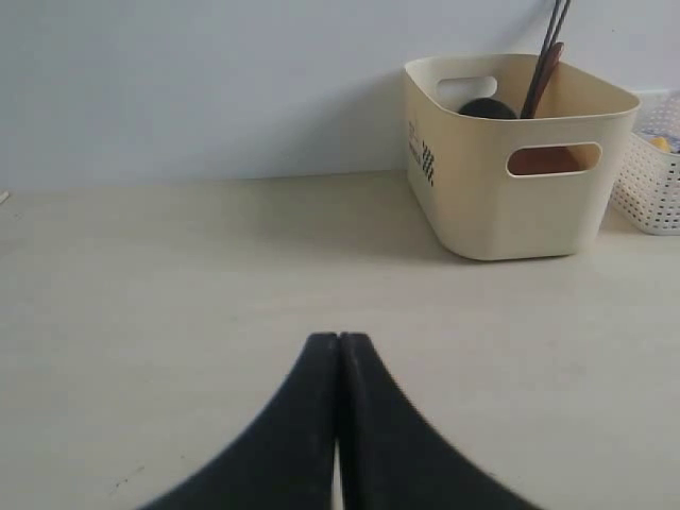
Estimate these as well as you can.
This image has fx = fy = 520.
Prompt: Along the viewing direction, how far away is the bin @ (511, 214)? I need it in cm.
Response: 46.5

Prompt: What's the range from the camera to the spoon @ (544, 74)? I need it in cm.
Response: 59.1

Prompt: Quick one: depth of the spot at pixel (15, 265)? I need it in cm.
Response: 52.6

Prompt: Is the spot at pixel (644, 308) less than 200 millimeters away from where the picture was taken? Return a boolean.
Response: False

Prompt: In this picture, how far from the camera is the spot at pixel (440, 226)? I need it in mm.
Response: 517

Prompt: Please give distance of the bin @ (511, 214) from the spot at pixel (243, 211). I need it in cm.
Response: 30.2

